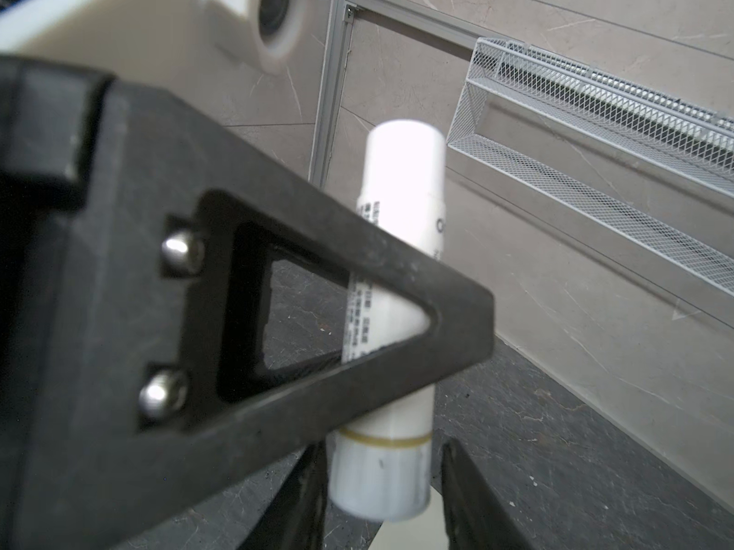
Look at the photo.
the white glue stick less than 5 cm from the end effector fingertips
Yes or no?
Yes

